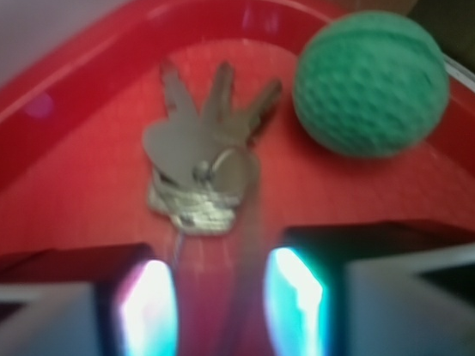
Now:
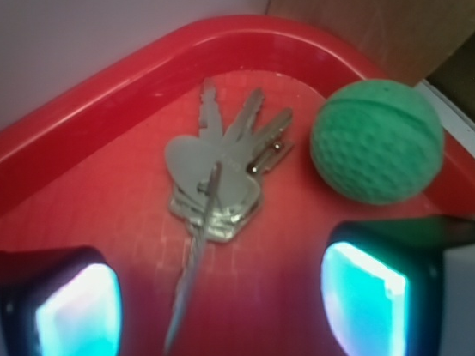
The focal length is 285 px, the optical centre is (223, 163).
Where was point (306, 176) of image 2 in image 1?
[296, 144]
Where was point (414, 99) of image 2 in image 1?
[405, 22]
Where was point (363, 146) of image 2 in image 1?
[358, 83]
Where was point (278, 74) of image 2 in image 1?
[245, 40]
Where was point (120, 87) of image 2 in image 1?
[63, 73]
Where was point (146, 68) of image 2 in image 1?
[91, 48]
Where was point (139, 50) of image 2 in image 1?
[82, 30]
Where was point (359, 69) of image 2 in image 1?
[333, 17]
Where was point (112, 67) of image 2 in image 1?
[52, 53]
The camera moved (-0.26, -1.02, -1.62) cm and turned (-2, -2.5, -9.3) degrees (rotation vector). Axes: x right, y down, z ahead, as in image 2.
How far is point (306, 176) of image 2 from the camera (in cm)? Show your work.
Match in image 1: (296, 144)
Lens distortion: small
With the camera's turn undone = (296, 144) rotated by (2, 2.5, 9.3) degrees = (313, 147)
Shift in y = 147 - 176 = -29 px
Pixels from centre = 147 - 163 = -16 px
Depth = (focal length * move down - pixels from centre * move ahead) / shift = (285 * (-1.02) - (-16) * (-1.62)) / (-29) = (-290.7 - 25.92) / (-29) = -316.62 / (-29) = 10.9 cm
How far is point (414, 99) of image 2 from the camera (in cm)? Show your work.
Match in image 1: (405, 22)
Lens distortion: too large to triangulate
Depth by eye ≈ 7.7 cm
